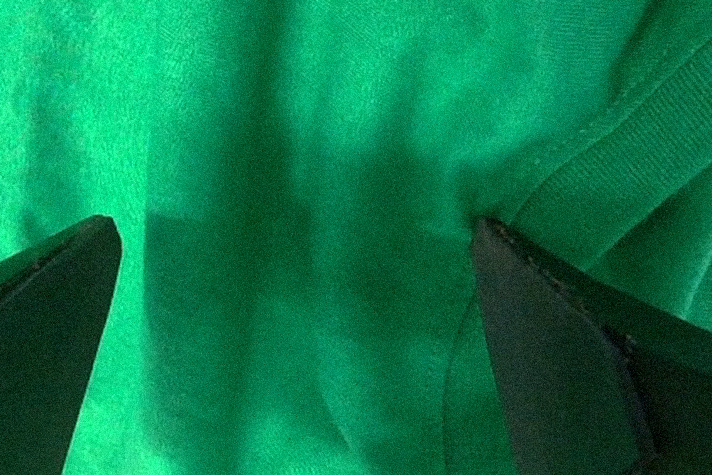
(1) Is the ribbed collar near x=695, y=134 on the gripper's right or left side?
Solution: I'd say right.
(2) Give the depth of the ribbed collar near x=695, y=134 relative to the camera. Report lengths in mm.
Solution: Roughly 109 mm.
